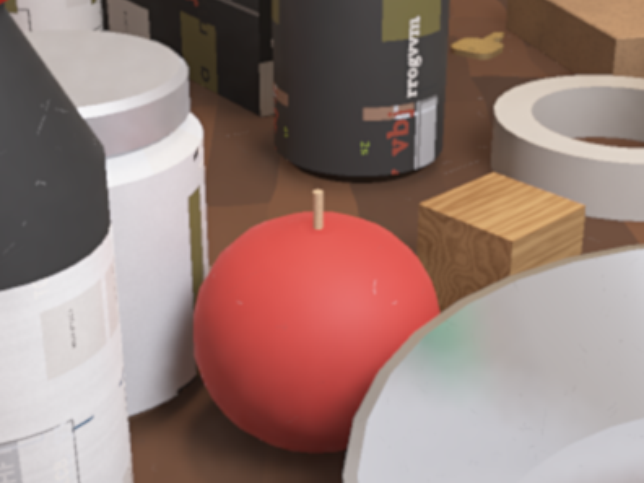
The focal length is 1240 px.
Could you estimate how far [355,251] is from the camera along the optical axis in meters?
0.32

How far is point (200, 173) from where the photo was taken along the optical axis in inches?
13.72

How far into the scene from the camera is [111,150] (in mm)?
317

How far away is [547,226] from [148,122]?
13.4cm

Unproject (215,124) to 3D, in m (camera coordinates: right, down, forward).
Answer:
(-0.049, -0.054, 0.572)

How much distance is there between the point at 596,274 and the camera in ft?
1.14

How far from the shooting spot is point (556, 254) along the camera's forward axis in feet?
1.30

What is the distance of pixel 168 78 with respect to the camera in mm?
332

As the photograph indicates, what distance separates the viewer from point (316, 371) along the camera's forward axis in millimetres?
307

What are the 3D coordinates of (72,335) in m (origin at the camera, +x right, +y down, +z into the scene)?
(-0.049, 0.019, 0.247)

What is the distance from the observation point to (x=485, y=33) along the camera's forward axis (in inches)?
27.89

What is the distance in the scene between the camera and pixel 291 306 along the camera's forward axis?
1.011 ft

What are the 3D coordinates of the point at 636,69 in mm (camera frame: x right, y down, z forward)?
(155, -85, 606)
